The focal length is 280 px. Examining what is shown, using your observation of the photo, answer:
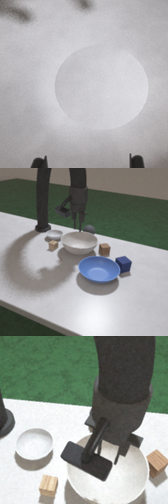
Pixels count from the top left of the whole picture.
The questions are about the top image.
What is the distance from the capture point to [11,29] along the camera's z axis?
16.2 centimetres

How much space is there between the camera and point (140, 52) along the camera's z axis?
0.613 ft

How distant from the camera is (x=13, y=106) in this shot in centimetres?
19.7

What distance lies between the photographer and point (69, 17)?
17.2 cm

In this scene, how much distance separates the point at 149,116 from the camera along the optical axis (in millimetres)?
206

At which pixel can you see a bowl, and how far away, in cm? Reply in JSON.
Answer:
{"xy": [97, 89], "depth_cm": 20.2}

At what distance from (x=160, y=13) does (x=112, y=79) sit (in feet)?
0.204

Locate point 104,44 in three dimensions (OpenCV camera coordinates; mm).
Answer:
(14, -27, 188)

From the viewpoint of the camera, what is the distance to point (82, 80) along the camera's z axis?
0.201m

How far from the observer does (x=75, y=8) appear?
0.542 ft

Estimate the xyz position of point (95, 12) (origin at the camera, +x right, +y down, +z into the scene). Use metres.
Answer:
(0.007, -0.044, 0.170)

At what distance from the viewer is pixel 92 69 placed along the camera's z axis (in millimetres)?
196
